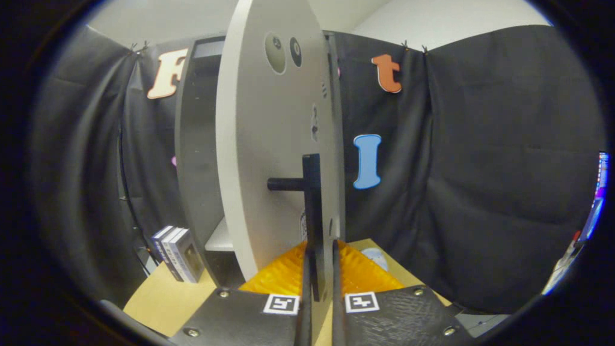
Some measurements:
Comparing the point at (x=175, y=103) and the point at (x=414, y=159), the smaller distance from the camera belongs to the point at (x=175, y=103).
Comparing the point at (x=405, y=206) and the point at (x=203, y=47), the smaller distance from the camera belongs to the point at (x=203, y=47).
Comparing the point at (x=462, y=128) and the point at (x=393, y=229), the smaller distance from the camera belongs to the point at (x=462, y=128).
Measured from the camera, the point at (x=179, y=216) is 32.1 inches away.
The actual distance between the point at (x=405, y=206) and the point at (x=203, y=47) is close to 52.0 inches.
